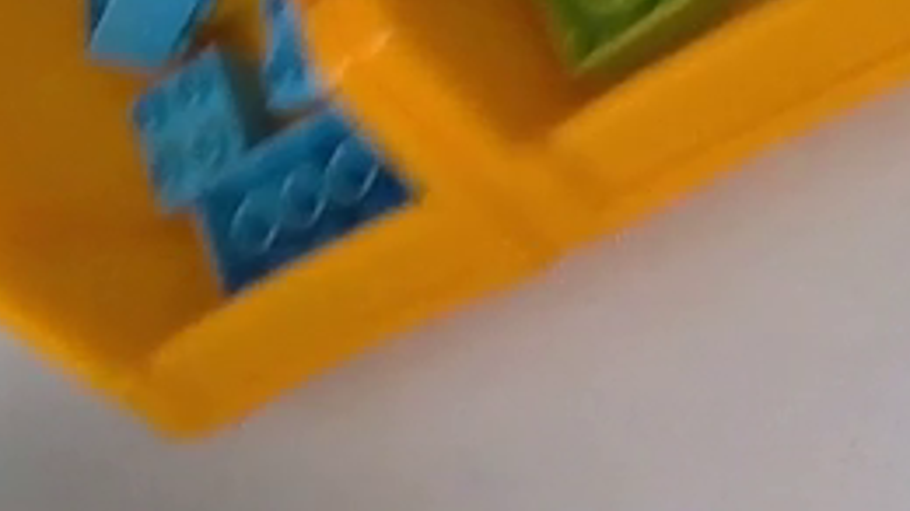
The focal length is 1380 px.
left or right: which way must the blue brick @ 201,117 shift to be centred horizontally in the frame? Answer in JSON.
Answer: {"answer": "right"}
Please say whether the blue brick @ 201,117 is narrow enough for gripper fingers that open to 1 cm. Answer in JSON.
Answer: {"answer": false}
